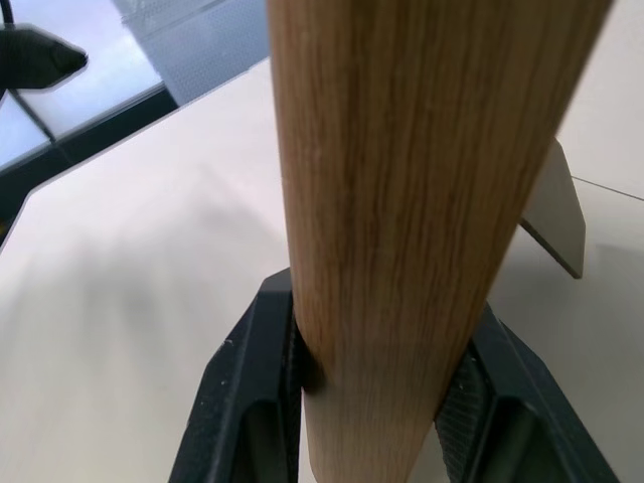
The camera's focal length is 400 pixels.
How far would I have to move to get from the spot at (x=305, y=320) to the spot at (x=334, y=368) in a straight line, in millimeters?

About 10 mm.

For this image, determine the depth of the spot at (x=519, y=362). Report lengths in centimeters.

About 6.1 cm.

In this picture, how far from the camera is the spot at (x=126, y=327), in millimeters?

About 241 mm.

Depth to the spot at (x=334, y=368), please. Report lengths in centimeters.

About 6.4 cm.

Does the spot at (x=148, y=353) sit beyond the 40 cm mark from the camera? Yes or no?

No.

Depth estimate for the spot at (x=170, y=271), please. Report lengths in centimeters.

About 27.1 cm.

